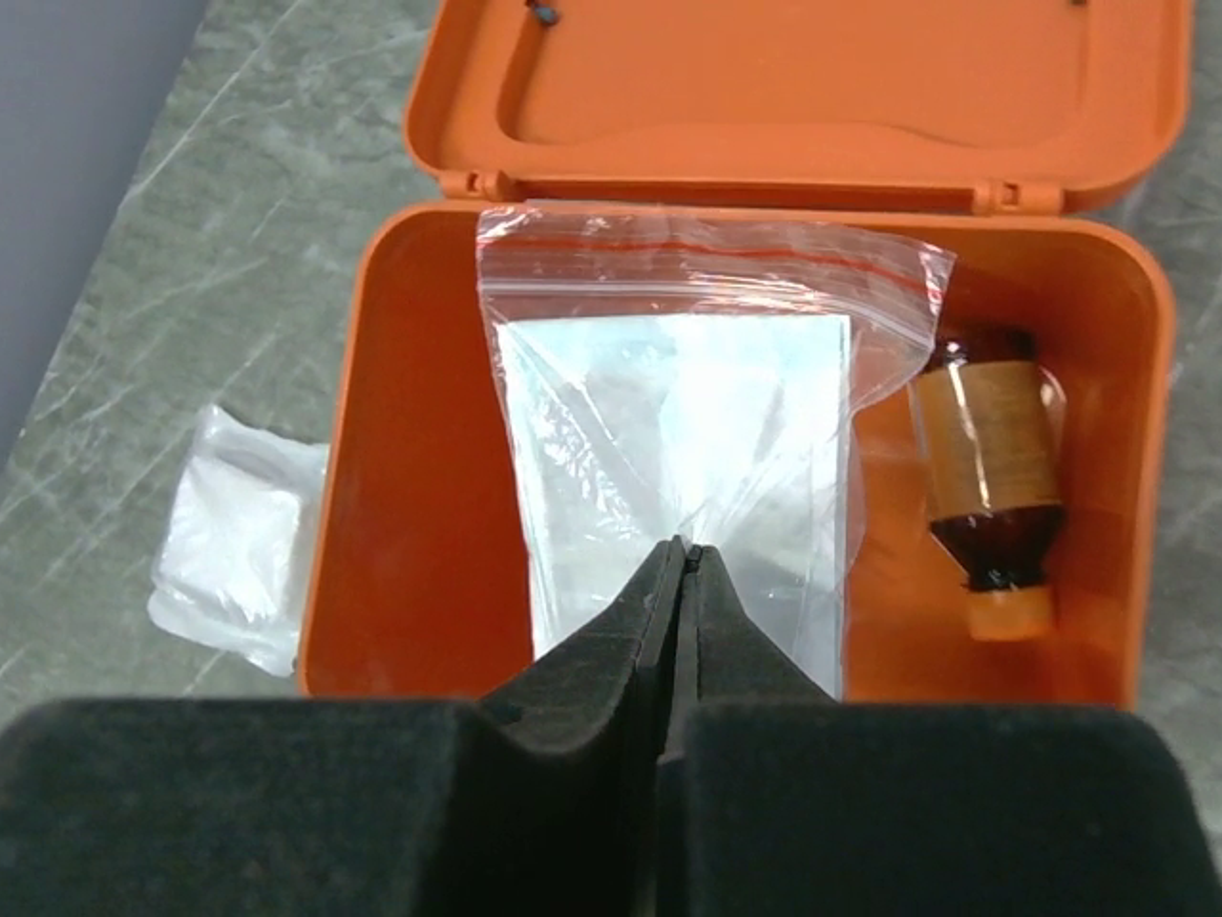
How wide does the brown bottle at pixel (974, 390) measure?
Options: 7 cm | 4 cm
4 cm
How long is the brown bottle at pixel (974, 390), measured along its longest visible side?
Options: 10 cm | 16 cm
10 cm
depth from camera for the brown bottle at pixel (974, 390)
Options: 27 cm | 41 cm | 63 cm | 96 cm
27 cm
